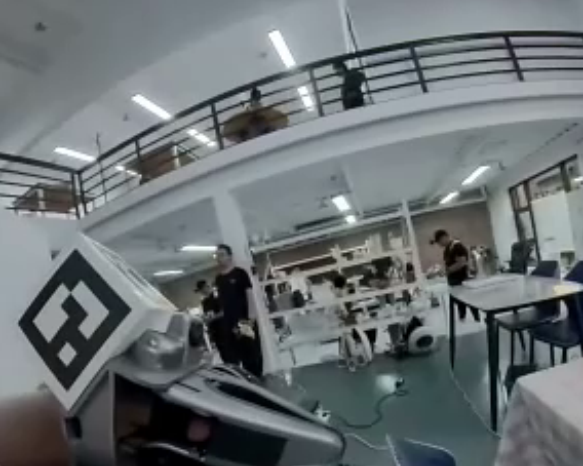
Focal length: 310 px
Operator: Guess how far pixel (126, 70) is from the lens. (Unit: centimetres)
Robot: 477.9
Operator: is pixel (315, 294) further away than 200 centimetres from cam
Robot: yep
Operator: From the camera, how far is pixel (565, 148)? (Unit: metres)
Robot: 4.135
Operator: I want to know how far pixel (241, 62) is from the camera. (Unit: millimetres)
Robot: 5465
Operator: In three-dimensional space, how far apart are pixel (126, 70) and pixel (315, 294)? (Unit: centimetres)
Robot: 461.7
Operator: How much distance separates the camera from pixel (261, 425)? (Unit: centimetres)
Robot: 14.0
